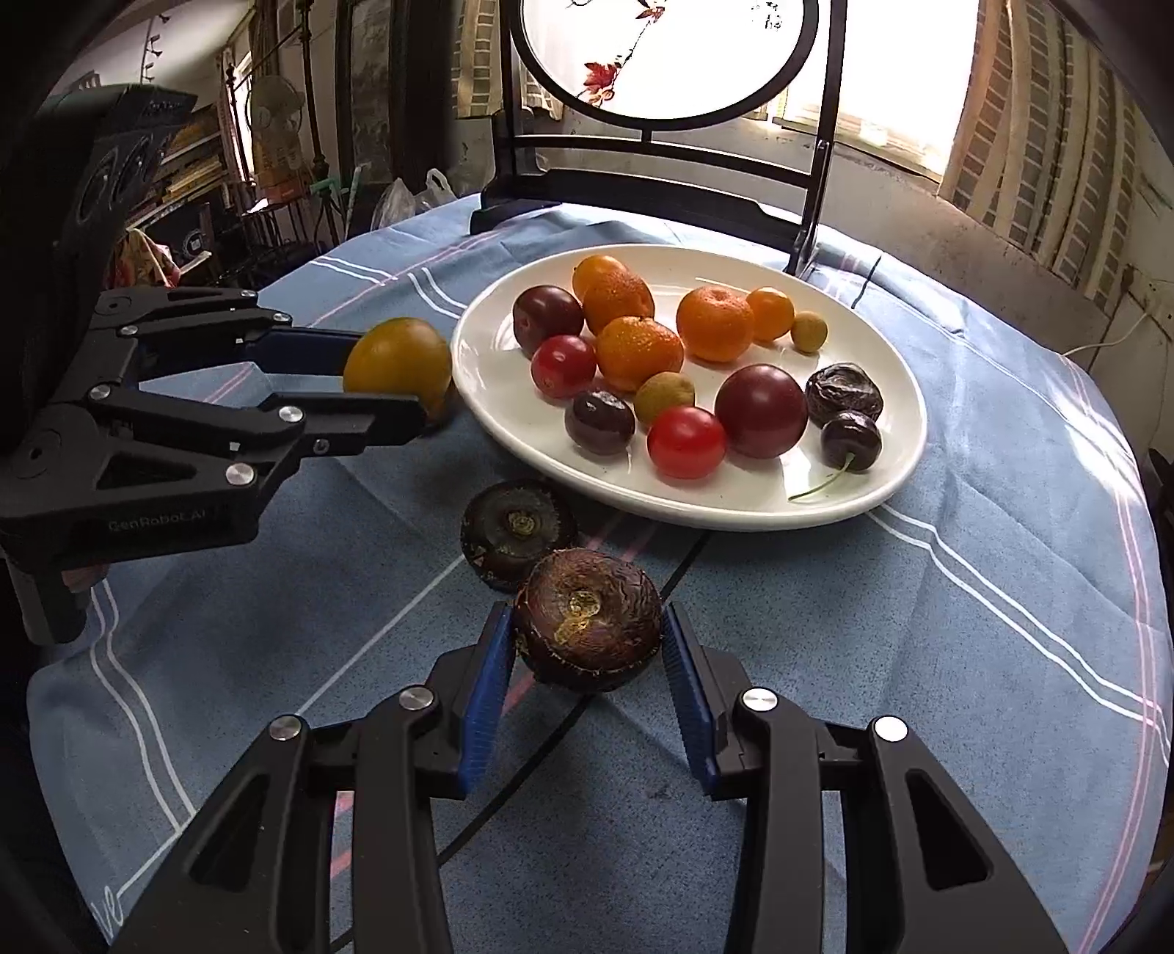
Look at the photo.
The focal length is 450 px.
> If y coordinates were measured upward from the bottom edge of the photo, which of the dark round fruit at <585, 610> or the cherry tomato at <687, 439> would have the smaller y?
the dark round fruit
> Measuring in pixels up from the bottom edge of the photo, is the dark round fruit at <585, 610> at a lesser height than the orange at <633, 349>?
yes
